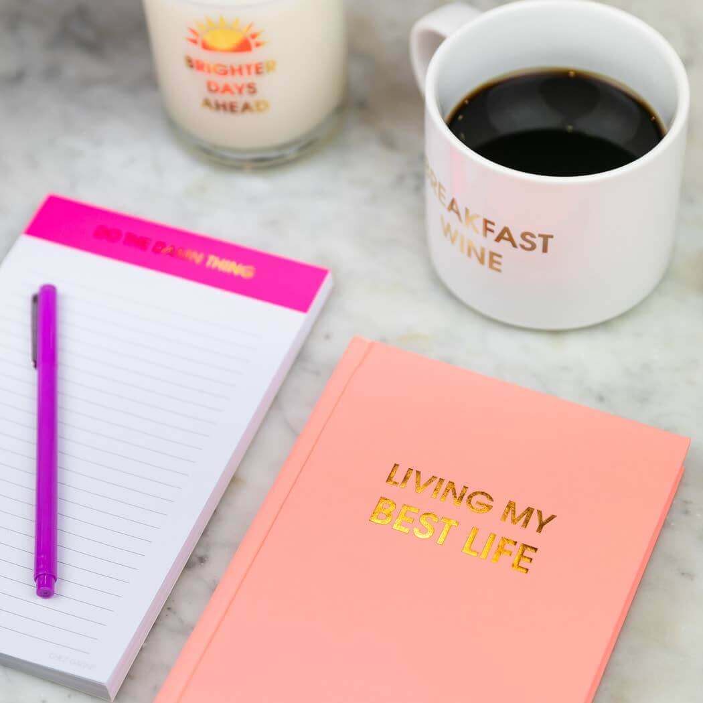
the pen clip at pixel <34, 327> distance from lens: 695 mm.
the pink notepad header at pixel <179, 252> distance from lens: 718 mm.
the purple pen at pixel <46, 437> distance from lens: 658 mm.
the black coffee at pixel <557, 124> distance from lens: 677 mm.
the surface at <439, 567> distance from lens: 618 mm.
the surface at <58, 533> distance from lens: 643 mm.
